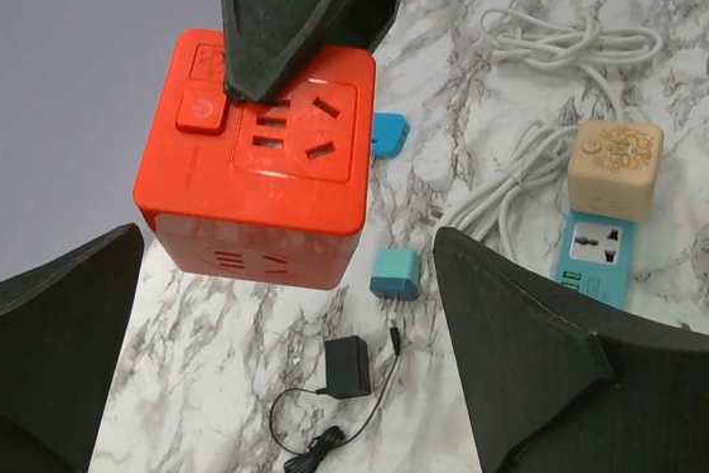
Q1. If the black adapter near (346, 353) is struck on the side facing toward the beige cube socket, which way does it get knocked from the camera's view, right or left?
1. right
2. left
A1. 2. left

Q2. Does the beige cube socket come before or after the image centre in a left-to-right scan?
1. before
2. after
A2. 2. after

